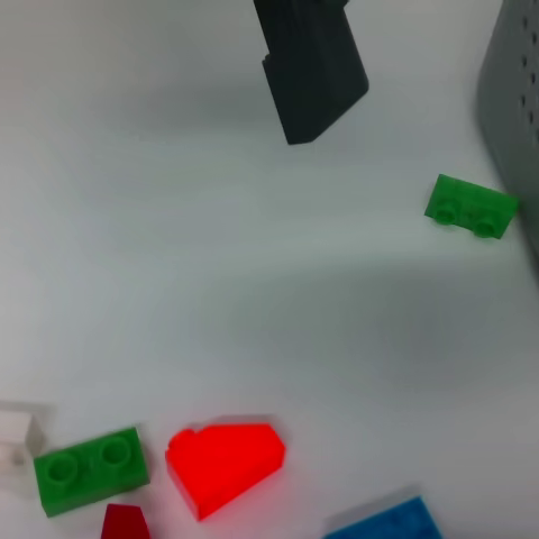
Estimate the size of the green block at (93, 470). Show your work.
True size ≈ 3.0 cm
Opposite edges: (39, 488), (142, 454)
Size in the image = sqrt((142 - 39)^2 + (488 - 454)^2) = 108 px
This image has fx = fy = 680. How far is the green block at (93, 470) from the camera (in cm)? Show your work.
Depth = focal length * true size / size in the image = 680 * 3.0 / 108 = 18.9 cm
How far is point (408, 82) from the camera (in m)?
0.325
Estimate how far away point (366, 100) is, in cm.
31.6
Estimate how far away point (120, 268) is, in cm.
25.3
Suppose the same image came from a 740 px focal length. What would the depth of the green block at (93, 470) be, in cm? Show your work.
Depth = focal length * true size / size in the image = 740 * 3.0 / 108 = 20.6 cm
